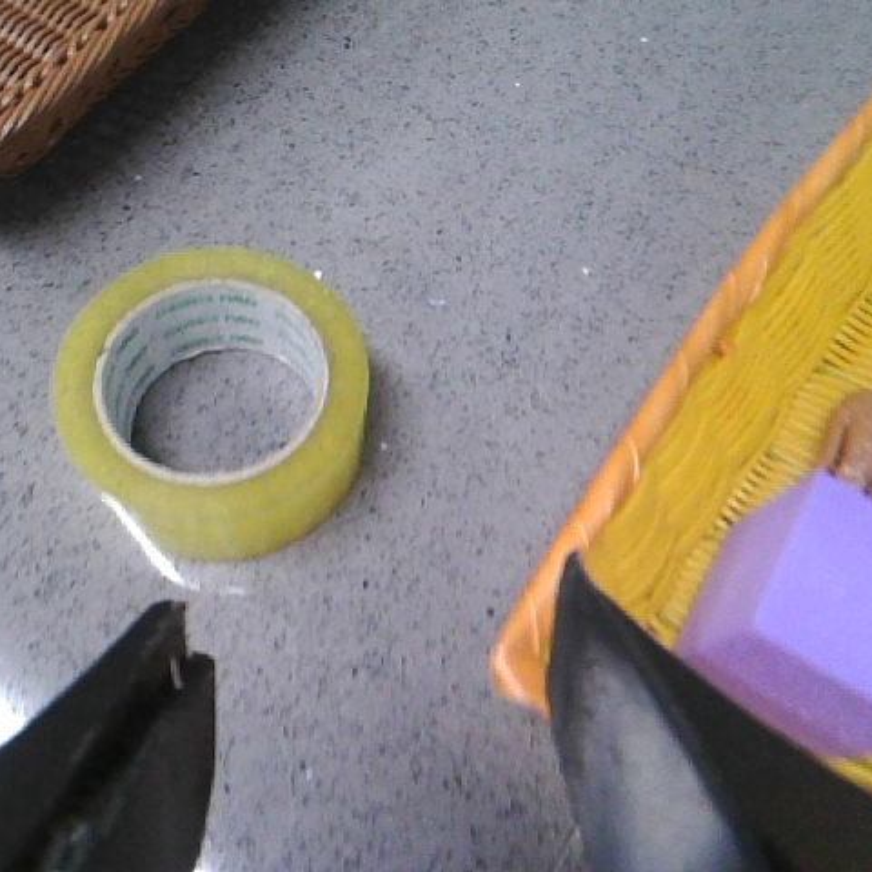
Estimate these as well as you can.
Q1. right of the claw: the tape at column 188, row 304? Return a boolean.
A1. false

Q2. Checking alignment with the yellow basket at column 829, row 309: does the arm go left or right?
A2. right

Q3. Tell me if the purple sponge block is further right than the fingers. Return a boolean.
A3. true

